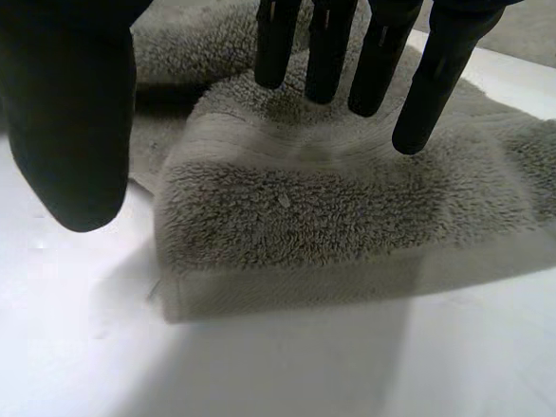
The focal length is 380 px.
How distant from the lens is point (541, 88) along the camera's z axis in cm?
43.9

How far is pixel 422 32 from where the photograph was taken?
58.3cm

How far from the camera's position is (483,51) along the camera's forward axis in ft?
1.814

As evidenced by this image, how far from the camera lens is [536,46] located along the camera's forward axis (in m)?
0.541
